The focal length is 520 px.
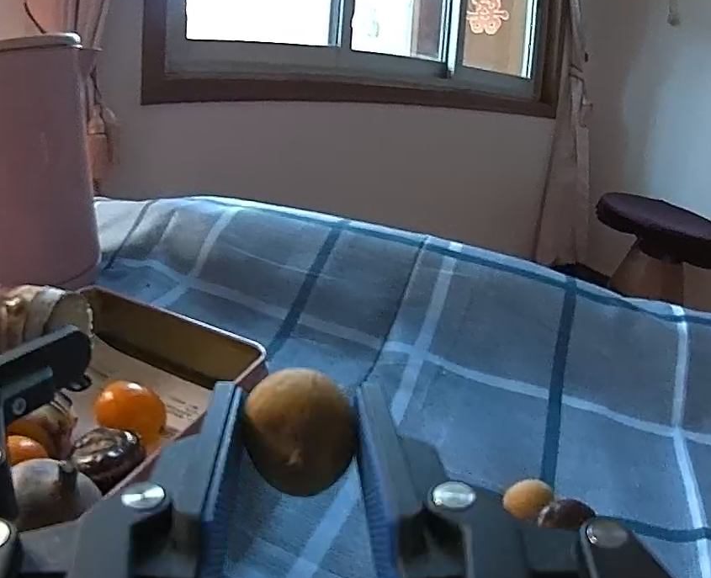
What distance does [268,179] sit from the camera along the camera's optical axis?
1.393 metres

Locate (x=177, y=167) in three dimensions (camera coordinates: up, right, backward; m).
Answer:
(0.304, -0.438, -1.202)

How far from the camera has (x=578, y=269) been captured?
2472mm

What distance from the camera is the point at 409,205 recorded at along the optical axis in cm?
180.9

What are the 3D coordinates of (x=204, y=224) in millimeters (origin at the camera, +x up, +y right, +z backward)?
(61, -141, -468)

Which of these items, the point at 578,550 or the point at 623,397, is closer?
the point at 578,550

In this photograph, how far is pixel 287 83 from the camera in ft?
4.287

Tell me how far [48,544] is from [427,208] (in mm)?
1873

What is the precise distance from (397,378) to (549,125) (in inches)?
88.59

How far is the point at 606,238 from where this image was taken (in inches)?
93.32

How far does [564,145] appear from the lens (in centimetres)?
225.9

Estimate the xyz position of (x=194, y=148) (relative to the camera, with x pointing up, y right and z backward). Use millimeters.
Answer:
(352, -398, -1209)

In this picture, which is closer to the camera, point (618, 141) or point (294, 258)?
point (294, 258)

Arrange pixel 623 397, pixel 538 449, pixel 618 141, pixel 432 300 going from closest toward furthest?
1. pixel 538 449
2. pixel 623 397
3. pixel 432 300
4. pixel 618 141

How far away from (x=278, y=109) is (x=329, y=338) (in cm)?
108.8

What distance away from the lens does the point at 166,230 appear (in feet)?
1.557

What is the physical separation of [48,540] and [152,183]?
1228 millimetres

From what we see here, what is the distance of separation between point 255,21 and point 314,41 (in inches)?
8.50

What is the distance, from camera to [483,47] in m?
1.976

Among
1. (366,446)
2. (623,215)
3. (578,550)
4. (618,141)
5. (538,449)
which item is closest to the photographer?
(578,550)

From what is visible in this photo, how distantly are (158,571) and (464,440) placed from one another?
262 mm

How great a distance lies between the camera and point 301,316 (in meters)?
0.404

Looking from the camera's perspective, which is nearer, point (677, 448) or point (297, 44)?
point (677, 448)
